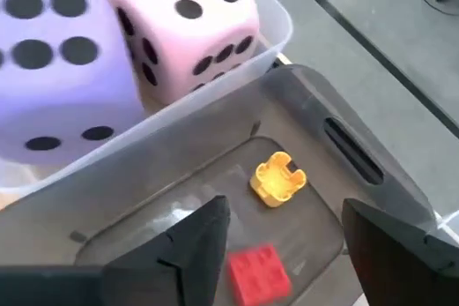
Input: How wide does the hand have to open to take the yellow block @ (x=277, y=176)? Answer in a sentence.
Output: Edge to edge, the yellow block @ (x=277, y=176) spans 3.1 centimeters.
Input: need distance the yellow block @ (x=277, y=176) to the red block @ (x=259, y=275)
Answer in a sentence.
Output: The Euclidean distance from the yellow block @ (x=277, y=176) to the red block @ (x=259, y=275) measures 7.2 centimeters.
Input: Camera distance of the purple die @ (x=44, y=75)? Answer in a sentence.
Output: In this image, the depth of the purple die @ (x=44, y=75) is roughly 12.9 centimeters.
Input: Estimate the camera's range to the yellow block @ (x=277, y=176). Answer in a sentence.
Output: The yellow block @ (x=277, y=176) has a depth from the camera of 21.8 centimeters.
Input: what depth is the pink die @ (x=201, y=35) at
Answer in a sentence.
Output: From the lens, the pink die @ (x=201, y=35) is about 16.9 centimeters away.
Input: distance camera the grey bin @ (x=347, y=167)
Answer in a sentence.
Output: The distance between the lens and the grey bin @ (x=347, y=167) is 21.3 centimeters.
